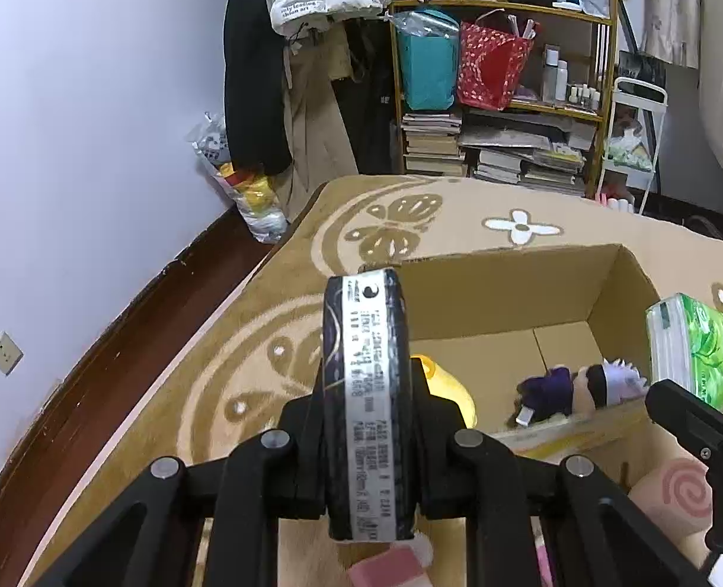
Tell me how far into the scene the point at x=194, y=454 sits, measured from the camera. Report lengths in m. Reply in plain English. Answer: From where the picture was taken, the point at x=194, y=454 is about 0.300 meters away.
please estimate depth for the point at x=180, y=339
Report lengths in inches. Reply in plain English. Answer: Looking through the camera, the point at x=180, y=339 is about 41.8 inches away.
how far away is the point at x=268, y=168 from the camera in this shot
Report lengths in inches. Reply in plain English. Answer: Looking through the camera, the point at x=268, y=168 is about 42.5 inches away.
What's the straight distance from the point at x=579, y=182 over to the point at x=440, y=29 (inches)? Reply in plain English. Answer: Straight-line distance, the point at x=579, y=182 to the point at x=440, y=29: 27.7 inches.
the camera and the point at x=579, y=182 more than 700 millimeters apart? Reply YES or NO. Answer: YES
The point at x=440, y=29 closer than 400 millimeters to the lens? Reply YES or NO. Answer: NO
